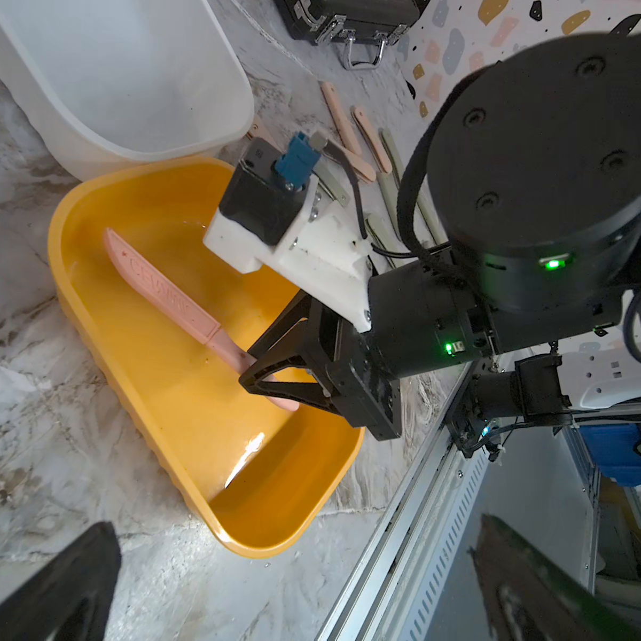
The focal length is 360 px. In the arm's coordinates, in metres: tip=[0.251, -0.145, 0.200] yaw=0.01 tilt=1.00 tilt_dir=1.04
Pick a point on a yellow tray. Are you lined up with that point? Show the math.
Yellow tray: at (255, 461)
Where the gripper would land, going straight down: (115, 498)
Error right in the picture ~ 0.100 m
Error up in the picture ~ 0.022 m
Picture right, in the arm's axes = (cos(yaw), sin(yaw)) = (cos(0.01), sin(0.01)) = (1.000, 0.010)
Picture up, in the arm's axes = (-sin(yaw), cos(yaw)) = (-0.010, 1.000)
Move = error right * picture right + error up * picture up = 0.100 * (1.000, 0.010) + 0.022 * (-0.010, 1.000) = (0.100, 0.023) m
Goal = tip + move = (0.251, -0.145) + (0.100, 0.023) = (0.351, -0.122) m
Length of the move = sqrt(0.100**2 + 0.023**2) = 0.103 m
Lined up (within 0.02 m)? 0.103 >= 0.02, so no
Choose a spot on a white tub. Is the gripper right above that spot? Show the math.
White tub: at (123, 76)
Where the gripper would land, going straight down: (115, 498)
Error right in the picture ~ -0.045 m, after correcting for the viewing angle (in raw pixels, the point is right of the landing spot)
Error up in the picture ~ 0.299 m
Picture right, in the arm's axes = (cos(yaw), sin(yaw)) = (cos(0.01), sin(0.01)) = (1.000, 0.010)
Picture up, in the arm's axes = (-sin(yaw), cos(yaw)) = (-0.010, 1.000)
Move = error right * picture right + error up * picture up = -0.045 * (1.000, 0.010) + 0.299 * (-0.010, 1.000) = (-0.048, 0.299) m
Goal = tip + move = (0.251, -0.145) + (-0.048, 0.299) = (0.203, 0.154) m
Length of the move = sqrt((-0.048)**2 + 0.299**2) = 0.303 m
Lined up (within 0.02 m)? 0.303 >= 0.02, so no
